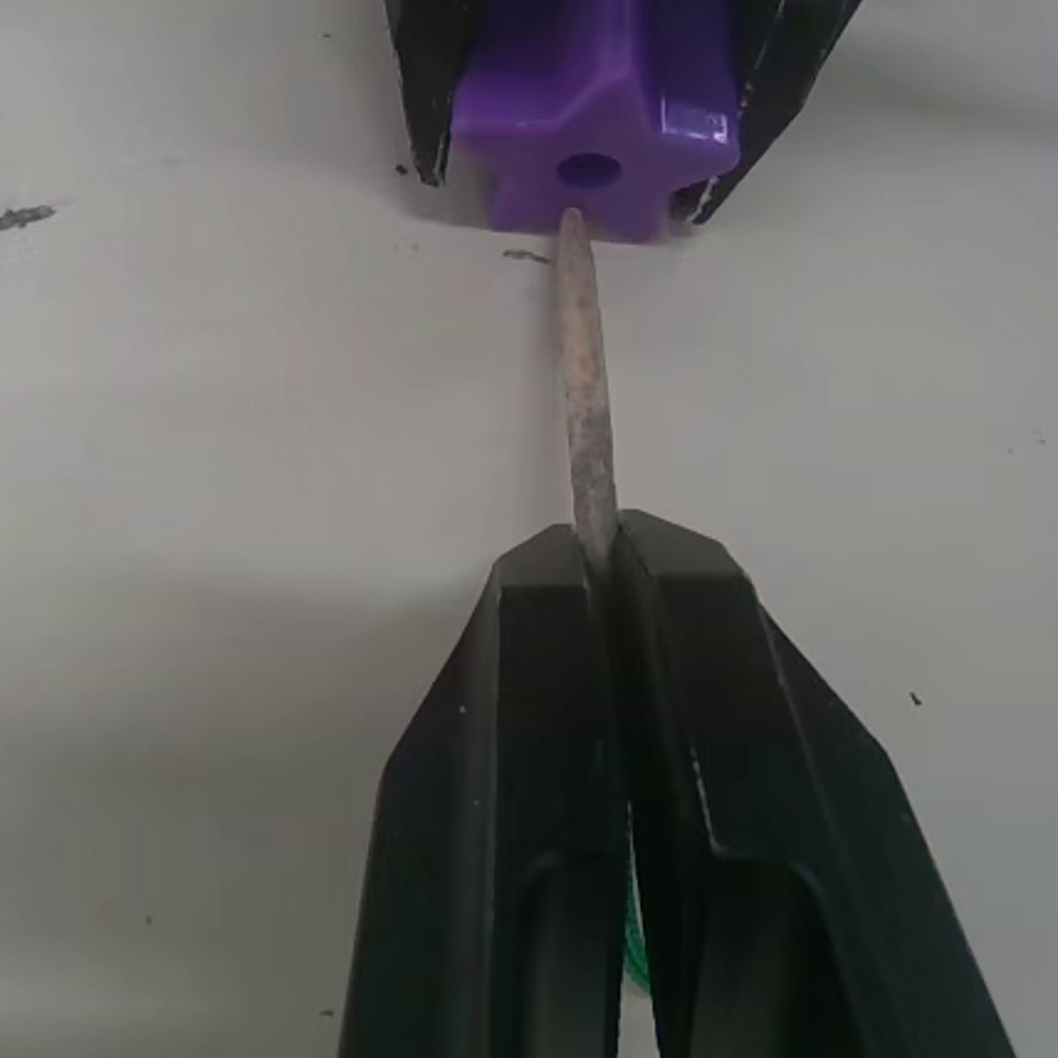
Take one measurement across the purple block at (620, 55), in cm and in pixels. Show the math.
True span ≈ 2.9 cm
Endpoints: (470, 55), (730, 55)
Span in the image = 730 − 470 = 260 px
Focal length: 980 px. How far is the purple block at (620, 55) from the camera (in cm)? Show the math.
Depth = focal length × true span ÷ span in the image = 980 × 2.9 ÷ 260 = 10.9 cm
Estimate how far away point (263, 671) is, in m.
0.103
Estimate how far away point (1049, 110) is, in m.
0.144
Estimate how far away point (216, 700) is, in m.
0.102
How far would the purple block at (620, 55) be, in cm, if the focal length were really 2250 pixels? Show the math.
Depth = focal length × true span ÷ span in the image = 2250 × 2.9 ÷ 260 = 25.1 cm
